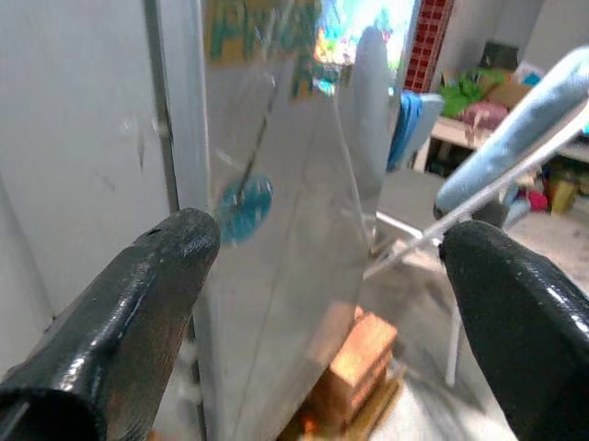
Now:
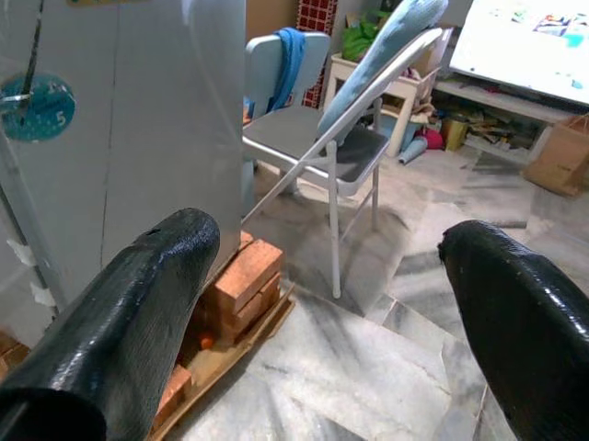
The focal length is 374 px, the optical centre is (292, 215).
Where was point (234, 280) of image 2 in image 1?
[349, 362]
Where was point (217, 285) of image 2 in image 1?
[332, 366]
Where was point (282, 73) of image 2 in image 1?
[396, 136]
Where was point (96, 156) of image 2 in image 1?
[273, 250]
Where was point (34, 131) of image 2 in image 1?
[236, 234]
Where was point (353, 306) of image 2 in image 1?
[471, 398]
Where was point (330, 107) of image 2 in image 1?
[459, 176]
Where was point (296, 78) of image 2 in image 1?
[409, 141]
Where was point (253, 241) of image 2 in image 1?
[364, 315]
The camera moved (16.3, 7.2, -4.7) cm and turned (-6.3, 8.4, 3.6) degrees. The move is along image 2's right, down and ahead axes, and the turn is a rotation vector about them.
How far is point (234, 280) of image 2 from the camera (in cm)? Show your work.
Same point in image 1: (349, 362)
Lens distortion: small
With the camera's turn undone = (349, 362) rotated by (6.3, -8.4, -3.6) degrees = (300, 313)
Parallax in x = 300 − 234 = 66 px
Pixels from centre = 300 − 292 = 8 px
Depth = (focal length × move right − pixels from centre × move ahead) / parallax = (374 × 16.3 − 8 × (-4.7)) / 66 = (6096.2 − (-37.6)) / 66 = 6133.8 / 66 = 92.9 cm
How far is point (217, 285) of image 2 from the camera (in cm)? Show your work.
Same point in image 1: (332, 366)
Lens distortion: small
With the camera's turn undone = (332, 366) rotated by (6.3, -8.4, -3.6) degrees = (284, 318)
Parallax in x = 284 − 217 = 67 px
Pixels from centre = 284 − 292 = -8 px
Depth = (focal length × move right − pixels from centre × move ahead) / parallax = (374 × 16.3 − (-8) × (-4.7)) / 67 = (6096.2 − 37.6) / 67 = 6058.6 / 67 = 90.4 cm
